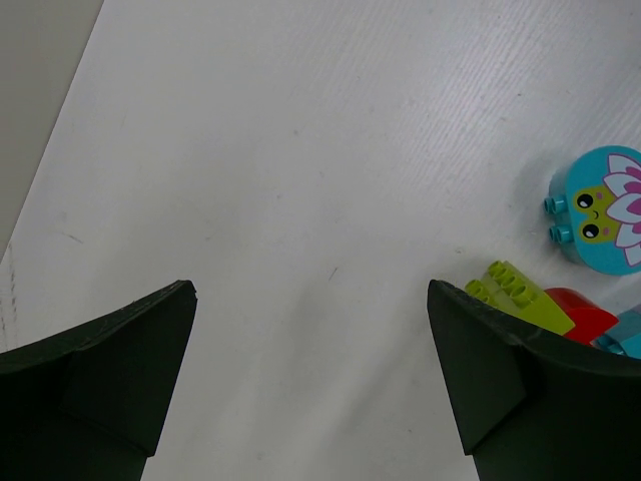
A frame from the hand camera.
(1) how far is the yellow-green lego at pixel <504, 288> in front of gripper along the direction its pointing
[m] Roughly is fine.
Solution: It's 0.02 m.
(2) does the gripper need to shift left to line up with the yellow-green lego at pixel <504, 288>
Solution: no
